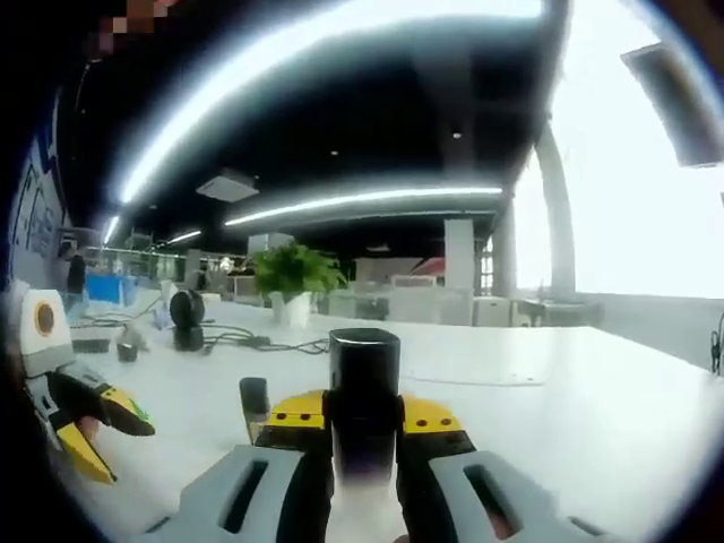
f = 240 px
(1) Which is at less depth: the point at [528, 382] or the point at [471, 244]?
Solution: The point at [528, 382]
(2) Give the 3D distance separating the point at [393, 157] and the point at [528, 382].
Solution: Approx. 10.6 feet
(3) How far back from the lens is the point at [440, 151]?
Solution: Approx. 9.0 feet
